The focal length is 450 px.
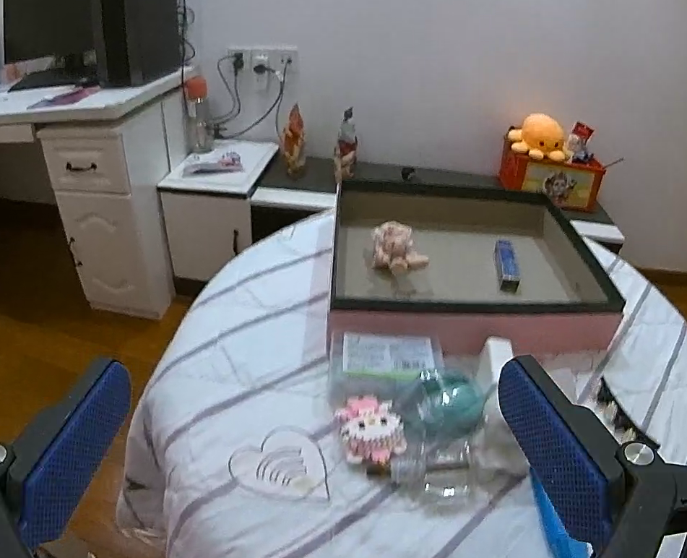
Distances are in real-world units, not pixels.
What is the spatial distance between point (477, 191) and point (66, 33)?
4.947 feet

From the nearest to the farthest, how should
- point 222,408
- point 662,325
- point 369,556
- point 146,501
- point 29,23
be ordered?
point 369,556 → point 222,408 → point 146,501 → point 662,325 → point 29,23

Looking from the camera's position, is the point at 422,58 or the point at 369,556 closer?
the point at 369,556

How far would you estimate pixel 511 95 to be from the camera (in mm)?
1355

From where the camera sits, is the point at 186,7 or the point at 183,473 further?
the point at 186,7

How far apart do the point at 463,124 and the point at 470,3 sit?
424 millimetres

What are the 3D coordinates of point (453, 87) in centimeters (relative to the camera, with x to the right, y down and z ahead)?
(38.0, -63.4, 136.8)

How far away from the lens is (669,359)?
1.228 feet

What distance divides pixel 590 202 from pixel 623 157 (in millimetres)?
331

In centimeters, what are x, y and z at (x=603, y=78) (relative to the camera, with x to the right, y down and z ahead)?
(94.2, -67.5, 126.7)

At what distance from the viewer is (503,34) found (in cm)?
124.1

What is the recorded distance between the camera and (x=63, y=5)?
111.7cm

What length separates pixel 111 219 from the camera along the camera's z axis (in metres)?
1.178

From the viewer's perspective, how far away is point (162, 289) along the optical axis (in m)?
1.414

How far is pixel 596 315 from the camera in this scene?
0.368m

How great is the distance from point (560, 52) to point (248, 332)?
143.4 cm

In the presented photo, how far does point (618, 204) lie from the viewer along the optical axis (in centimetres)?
153.3

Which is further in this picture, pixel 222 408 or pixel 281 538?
pixel 222 408

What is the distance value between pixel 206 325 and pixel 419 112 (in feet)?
4.132

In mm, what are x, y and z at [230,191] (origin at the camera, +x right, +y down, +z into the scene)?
(-330, -251, 1251)

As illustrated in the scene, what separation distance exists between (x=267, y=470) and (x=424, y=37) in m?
1.387

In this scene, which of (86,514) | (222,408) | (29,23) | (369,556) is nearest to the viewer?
(369,556)

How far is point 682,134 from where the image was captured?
1.319m
